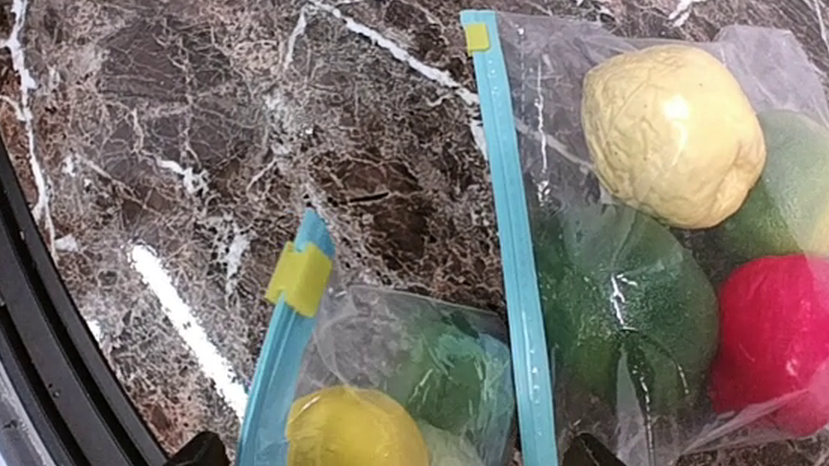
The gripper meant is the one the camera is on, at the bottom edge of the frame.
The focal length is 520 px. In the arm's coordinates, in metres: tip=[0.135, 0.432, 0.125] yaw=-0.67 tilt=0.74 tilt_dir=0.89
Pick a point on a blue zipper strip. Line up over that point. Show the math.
Blue zipper strip: at (525, 328)
Going straight down, the gripper lands at: (395, 408)
Offset right in the picture ≈ 0.047 m
Offset up in the picture ≈ 0.031 m
Picture right, in the arm's axes = (cos(yaw), sin(yaw)) = (cos(-0.67), sin(-0.67)) = (0.784, -0.621)
Picture up, in the arm's axes = (-sin(yaw), cos(yaw)) = (0.621, 0.784)
Move = offset right * picture right + offset up * picture up = 0.047 * (0.784, -0.621) + 0.031 * (0.621, 0.784) = (0.056, -0.005) m
New position = tip + move = (0.135, 0.432) + (0.056, -0.005) = (0.191, 0.427) m
Distance to move = sqrt(0.056^2 + (-0.005)^2) = 0.056 m
Lined up already (within 0.02 m)? 0.056 >= 0.02, so no
